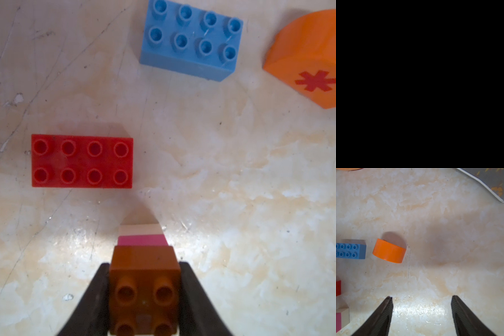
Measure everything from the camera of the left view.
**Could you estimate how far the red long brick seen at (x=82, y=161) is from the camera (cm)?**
approx. 11.3 cm

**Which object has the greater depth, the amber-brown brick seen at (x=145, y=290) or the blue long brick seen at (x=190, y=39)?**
the blue long brick

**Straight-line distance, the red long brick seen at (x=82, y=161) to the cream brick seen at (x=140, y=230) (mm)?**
approx. 60 mm

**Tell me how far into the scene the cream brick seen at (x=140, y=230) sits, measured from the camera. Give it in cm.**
approx. 13.3 cm

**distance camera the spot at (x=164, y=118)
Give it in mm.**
approx. 143 mm

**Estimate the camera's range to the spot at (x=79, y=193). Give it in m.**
approx. 0.133 m

